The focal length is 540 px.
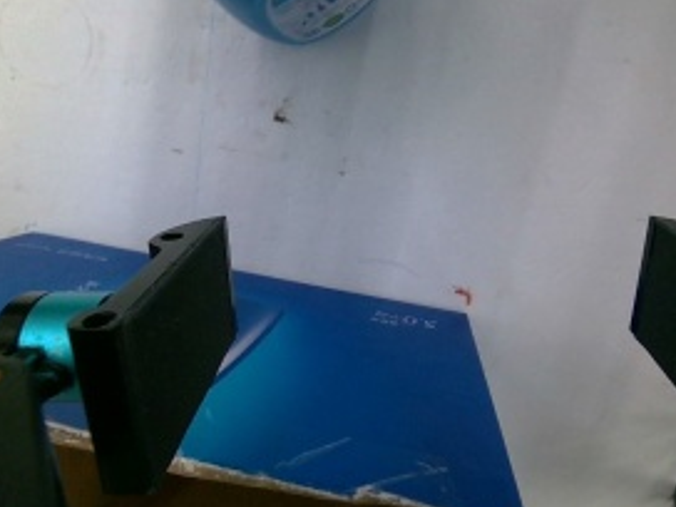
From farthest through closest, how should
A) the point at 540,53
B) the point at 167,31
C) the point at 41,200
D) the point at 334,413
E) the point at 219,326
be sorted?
the point at 41,200
the point at 167,31
the point at 540,53
the point at 334,413
the point at 219,326

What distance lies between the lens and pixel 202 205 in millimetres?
297

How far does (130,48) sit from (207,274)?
0.230 meters

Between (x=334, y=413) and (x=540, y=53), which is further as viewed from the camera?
(x=540, y=53)

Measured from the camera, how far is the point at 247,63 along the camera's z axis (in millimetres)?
278

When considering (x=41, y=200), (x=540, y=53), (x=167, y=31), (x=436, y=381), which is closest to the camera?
(x=436, y=381)

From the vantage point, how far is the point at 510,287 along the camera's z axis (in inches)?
11.31

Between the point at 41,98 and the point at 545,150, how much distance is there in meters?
0.265

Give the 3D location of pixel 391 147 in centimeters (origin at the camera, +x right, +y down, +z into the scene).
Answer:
(2.8, -5.5, 27.9)

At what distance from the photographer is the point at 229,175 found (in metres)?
0.292

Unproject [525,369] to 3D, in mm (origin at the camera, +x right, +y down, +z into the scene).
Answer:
(106, 65, 297)

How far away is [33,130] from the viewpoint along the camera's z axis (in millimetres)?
299

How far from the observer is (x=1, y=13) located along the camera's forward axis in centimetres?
28.8

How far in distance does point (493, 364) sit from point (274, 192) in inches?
6.04

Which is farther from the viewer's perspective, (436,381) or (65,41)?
(65,41)

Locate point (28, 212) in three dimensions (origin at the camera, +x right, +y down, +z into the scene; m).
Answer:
(-0.168, -0.023, 0.310)

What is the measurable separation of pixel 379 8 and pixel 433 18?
28mm

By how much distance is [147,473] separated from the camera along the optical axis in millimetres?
77

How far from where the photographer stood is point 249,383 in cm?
18.7

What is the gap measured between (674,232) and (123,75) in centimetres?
27.5

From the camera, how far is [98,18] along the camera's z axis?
282 millimetres

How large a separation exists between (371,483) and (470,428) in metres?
0.049

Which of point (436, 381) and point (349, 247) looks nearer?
point (436, 381)
